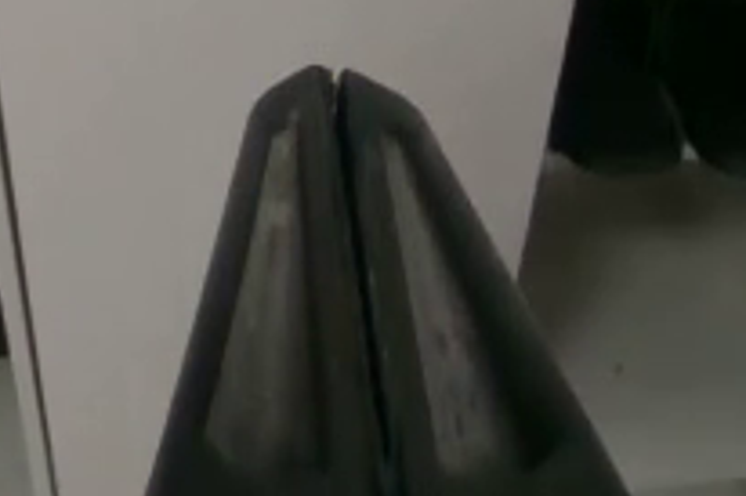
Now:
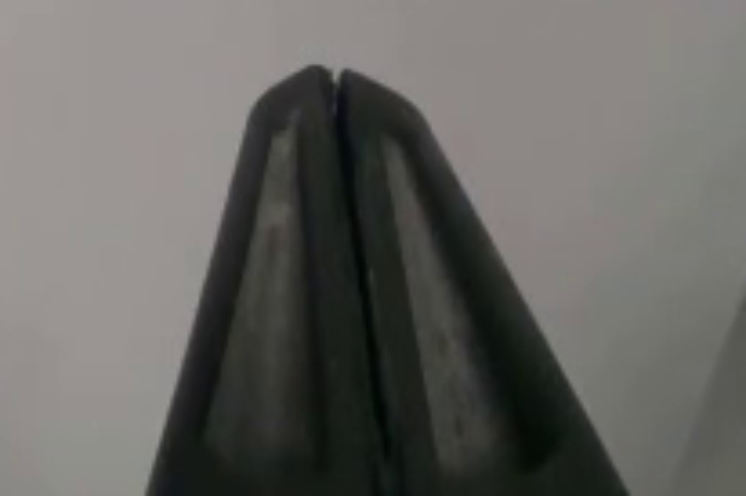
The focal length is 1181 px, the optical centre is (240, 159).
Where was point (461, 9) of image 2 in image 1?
[311, 20]
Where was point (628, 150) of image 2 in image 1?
[434, 113]
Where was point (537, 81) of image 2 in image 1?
[367, 66]
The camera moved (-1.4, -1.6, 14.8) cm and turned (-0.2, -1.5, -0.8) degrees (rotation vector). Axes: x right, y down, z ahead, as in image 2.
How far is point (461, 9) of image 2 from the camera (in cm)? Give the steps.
Same point in image 1: (311, 20)
Lens distortion: small
Without the rotation = (311, 20) rotated by (0.2, 1.5, 0.8) degrees = (344, 17)
Disparity in x = 344 − 461 = -117 px
Pixels from centre = 344 − 240 = 104 px
Depth = (focal length × move right − pixels from centre × move ahead) ÷ disparity = (1181 × (-1.4) − 104 × 14.8) ÷ (-117) = (-1653.4 − 1539.2) ÷ (-117) = -3192.6 ÷ (-117) = 27.3 cm
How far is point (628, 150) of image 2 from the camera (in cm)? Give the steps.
Same point in image 1: (434, 113)
Lens distortion: small
Without the rotation = (434, 113) rotated by (0.2, 1.5, 0.8) degrees = (467, 112)
Disparity in x = 467 − 628 = -161 px
Pixels from centre = 467 − 240 = 227 px
Depth = (focal length × move right − pixels from centre × move ahead) ÷ disparity = (1181 × (-1.4) − 227 × 14.8) ÷ (-161) = (-1653.4 − 3359.6) ÷ (-161) = -5013 ÷ (-161) = 31.1 cm
